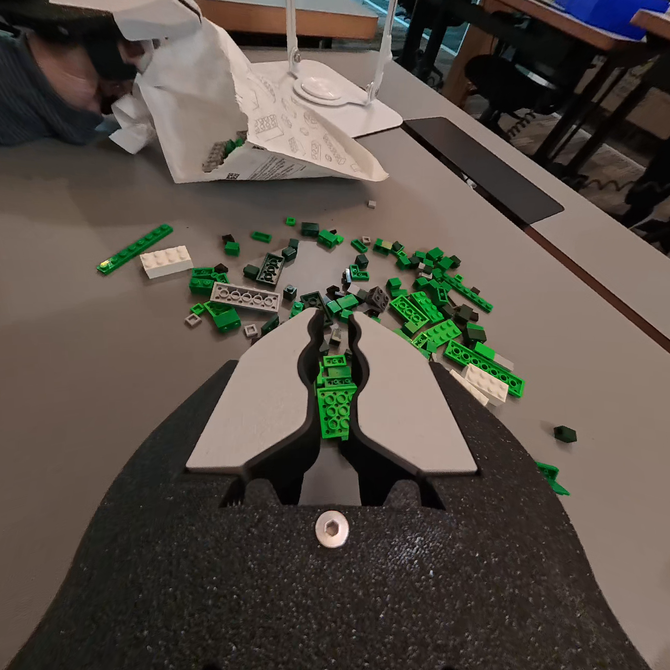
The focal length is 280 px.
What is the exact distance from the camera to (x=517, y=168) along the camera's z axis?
1.399 ft

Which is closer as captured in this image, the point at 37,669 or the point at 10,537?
the point at 37,669

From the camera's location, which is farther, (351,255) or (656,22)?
(656,22)

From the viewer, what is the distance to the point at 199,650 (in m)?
0.037

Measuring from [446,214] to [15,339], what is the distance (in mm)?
389

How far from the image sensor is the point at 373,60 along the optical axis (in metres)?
0.559

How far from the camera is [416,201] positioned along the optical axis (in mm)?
331

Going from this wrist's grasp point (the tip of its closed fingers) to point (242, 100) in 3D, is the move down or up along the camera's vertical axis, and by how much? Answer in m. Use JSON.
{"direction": "up", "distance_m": 0.169}

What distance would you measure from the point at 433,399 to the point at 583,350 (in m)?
0.265

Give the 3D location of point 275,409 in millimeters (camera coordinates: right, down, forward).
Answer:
(-16, 20, 76)

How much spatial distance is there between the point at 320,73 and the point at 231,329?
0.501 meters

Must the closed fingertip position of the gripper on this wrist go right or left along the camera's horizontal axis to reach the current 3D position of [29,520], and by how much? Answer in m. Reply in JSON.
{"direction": "left", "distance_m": 0.144}

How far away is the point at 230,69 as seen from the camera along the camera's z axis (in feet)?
0.732

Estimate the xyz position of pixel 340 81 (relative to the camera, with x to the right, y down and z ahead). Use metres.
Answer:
(0.009, -0.415, 0.461)

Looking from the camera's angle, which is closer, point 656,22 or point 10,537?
point 10,537

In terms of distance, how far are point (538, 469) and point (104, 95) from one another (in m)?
0.405

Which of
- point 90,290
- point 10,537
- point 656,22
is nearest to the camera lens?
point 10,537

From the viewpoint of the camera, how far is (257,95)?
0.227 metres

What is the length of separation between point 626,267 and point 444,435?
17.10 inches

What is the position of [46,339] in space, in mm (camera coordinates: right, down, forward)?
(-181, 3, 176)

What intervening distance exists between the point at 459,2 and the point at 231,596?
87.70 inches

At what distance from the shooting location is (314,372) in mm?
106

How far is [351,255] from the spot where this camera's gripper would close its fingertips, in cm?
14.0

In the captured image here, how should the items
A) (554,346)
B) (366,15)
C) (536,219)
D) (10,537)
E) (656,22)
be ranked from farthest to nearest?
(656,22) > (366,15) > (536,219) > (554,346) > (10,537)

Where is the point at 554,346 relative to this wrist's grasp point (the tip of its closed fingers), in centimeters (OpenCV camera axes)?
(19.7, 2.0, 10.9)

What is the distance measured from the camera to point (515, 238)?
0.329 metres

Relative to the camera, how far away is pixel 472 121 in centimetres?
48.9
